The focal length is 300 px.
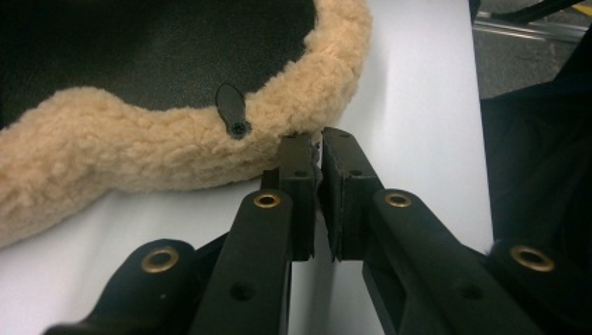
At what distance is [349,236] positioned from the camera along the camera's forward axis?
80 millimetres

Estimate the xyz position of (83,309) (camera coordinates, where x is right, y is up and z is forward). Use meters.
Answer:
(-0.066, -0.044, 0.093)

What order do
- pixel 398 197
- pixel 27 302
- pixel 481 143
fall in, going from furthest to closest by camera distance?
pixel 481 143 > pixel 27 302 > pixel 398 197

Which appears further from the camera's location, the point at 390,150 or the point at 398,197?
the point at 390,150

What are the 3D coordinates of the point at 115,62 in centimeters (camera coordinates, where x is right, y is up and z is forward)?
(-7.0, 4.1, 11.7)

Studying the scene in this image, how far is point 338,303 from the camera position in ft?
0.31

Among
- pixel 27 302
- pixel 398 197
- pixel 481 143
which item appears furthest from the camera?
pixel 481 143

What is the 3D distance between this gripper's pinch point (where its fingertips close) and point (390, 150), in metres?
0.03

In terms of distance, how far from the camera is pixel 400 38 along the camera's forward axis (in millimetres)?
145

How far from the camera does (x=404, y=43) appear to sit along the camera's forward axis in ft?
0.47

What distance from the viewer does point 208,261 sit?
2.51 inches

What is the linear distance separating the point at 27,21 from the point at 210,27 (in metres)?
0.08

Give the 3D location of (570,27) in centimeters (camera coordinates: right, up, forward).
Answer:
(93.2, 47.8, 102.7)

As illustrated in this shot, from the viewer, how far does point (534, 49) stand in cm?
102.7

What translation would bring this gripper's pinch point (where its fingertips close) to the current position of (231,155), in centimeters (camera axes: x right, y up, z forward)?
(-2.6, -0.1, -0.8)

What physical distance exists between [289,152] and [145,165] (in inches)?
1.79

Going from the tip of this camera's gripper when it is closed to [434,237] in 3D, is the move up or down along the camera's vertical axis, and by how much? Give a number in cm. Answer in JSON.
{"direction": "down", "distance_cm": 1.9}

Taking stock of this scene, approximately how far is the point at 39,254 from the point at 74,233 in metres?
0.01

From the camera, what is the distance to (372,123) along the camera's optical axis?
12.3 centimetres

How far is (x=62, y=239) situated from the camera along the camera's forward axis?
0.10 metres

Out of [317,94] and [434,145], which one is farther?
[434,145]

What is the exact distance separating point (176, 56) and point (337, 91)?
6.4cm

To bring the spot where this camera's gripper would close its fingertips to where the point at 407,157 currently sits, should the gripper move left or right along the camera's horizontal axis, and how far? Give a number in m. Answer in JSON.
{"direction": "right", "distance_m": 0.038}

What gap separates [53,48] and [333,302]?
0.14m

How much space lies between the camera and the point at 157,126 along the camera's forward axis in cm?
9.4

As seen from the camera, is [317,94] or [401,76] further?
[401,76]

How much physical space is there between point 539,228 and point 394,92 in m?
0.13
